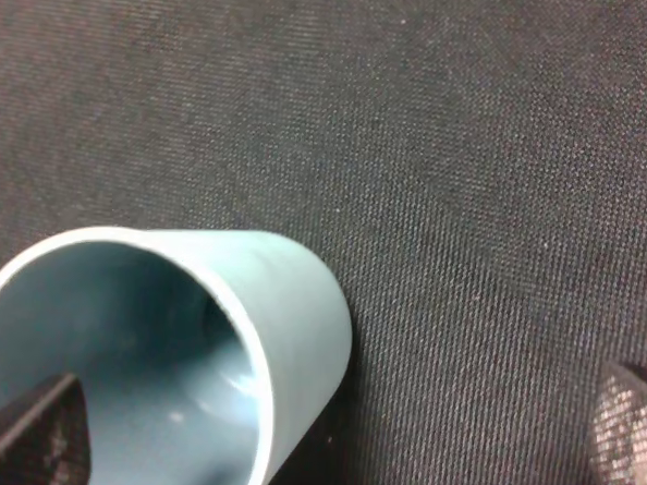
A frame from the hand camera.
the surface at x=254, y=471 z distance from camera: 0.130 meters
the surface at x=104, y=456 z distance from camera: 0.175 meters
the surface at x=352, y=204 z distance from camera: 0.227 meters
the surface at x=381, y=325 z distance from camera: 0.226 meters
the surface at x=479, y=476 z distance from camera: 0.220 meters
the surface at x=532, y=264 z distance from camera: 0.212 meters
